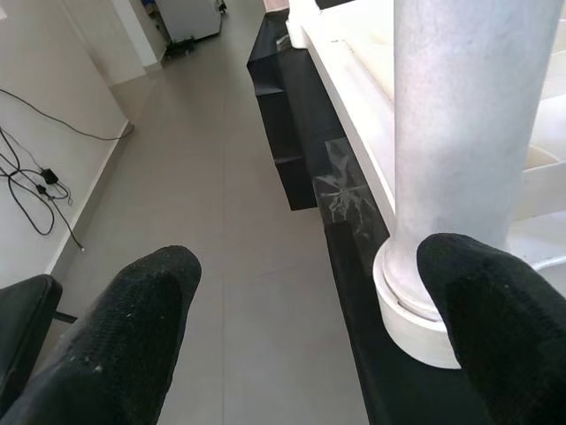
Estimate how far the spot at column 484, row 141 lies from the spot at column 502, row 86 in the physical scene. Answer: 1.7 centimeters.
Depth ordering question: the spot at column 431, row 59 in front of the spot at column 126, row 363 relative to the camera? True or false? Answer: False.
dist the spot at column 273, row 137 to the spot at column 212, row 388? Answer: 63.4 centimeters.
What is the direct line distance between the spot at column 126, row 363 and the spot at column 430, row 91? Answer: 10.9 centimeters.
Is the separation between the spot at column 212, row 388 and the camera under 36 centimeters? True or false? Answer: False.
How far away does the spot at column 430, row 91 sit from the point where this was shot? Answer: 11.1 centimeters.
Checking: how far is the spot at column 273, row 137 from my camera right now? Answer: 84.5 centimeters.
